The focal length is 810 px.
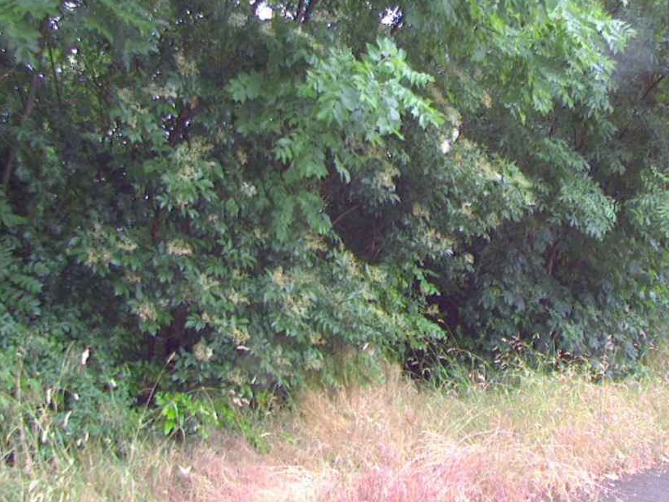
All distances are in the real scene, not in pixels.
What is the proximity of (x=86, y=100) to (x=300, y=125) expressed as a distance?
4.87ft

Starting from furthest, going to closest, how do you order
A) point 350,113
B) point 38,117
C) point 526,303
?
point 526,303, point 38,117, point 350,113

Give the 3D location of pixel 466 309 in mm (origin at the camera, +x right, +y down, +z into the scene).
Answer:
(1368, 596, 8581)

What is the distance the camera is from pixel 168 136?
5.10 meters

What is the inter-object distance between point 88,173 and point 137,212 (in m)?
0.39

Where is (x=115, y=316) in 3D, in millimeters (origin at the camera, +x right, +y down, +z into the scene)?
(-1385, 398, 5038)

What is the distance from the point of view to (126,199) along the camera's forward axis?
15.4 feet

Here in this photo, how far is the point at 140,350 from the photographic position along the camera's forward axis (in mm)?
6212

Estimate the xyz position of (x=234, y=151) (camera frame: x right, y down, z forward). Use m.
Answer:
(-0.59, -0.56, 4.74)

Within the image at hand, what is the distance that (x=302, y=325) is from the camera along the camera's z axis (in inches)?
209

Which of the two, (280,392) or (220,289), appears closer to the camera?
(220,289)

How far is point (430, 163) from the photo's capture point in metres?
5.84

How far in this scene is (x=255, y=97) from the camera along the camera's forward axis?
453 centimetres

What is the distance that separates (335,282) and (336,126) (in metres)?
1.41

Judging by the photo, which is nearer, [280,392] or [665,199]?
[280,392]

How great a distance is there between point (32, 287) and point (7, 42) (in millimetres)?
1562

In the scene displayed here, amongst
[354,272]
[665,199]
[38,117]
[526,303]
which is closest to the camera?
[38,117]

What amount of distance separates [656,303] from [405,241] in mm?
5770

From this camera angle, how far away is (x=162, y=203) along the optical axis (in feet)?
14.2

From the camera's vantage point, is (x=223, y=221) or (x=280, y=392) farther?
(x=280, y=392)

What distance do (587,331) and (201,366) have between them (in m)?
5.55

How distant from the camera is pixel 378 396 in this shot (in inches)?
254

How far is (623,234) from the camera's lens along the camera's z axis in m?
8.85
